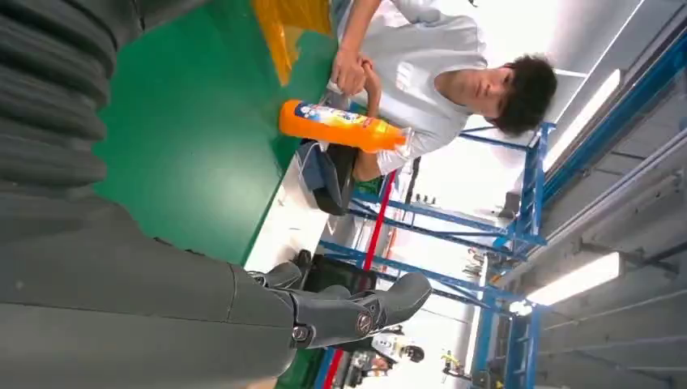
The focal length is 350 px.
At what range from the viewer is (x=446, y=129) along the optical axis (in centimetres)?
114.1

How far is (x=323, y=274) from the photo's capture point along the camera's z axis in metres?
2.043

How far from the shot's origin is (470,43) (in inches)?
39.77

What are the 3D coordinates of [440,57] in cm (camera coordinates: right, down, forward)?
(28.6, -41.4, 103.1)

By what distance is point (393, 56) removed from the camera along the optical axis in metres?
1.074

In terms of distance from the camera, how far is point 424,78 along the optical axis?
1067 millimetres

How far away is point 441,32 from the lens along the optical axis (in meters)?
1.023

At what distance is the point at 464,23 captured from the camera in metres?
1.007

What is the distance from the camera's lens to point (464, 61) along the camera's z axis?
1021mm

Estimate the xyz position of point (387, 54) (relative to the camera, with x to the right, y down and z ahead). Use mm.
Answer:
(137, -441, 1081)

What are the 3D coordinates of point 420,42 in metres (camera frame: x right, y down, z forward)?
(0.230, -0.464, 1.046)

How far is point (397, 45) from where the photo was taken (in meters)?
1.068

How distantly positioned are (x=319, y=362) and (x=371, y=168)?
179.8 cm
